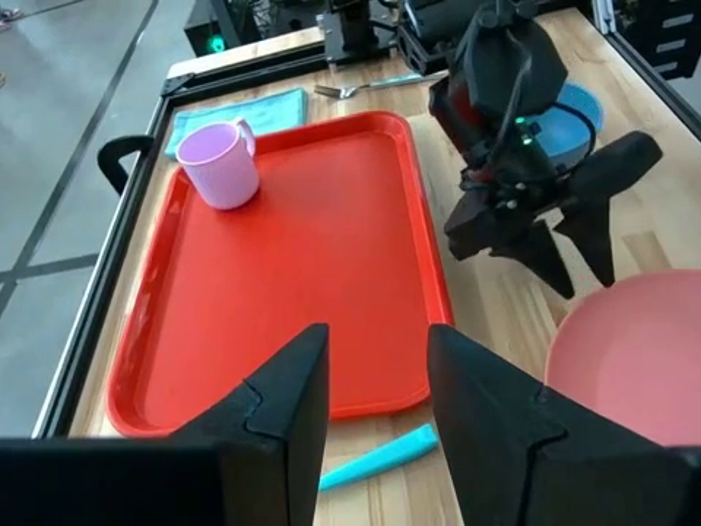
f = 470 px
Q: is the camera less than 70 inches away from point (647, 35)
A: Yes
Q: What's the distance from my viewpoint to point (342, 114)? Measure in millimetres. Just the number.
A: 737
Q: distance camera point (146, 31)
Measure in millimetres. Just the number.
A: 3552
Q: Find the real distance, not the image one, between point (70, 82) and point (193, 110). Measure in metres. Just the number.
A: 3.136
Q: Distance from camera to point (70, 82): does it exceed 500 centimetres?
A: No
